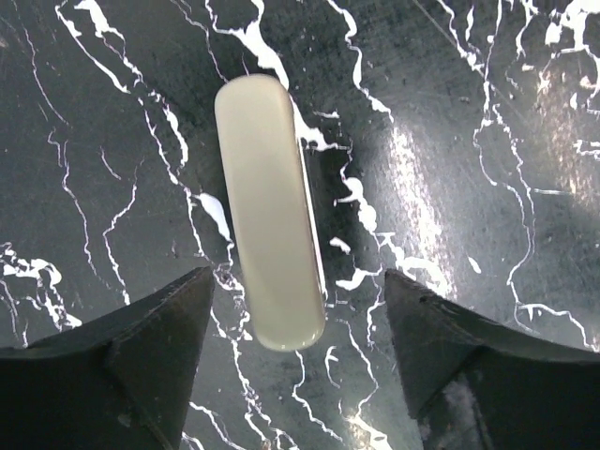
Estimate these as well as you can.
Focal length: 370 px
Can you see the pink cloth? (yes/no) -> No
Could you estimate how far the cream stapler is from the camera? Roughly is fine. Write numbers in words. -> Thirteen centimetres
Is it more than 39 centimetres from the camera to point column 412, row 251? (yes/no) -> No
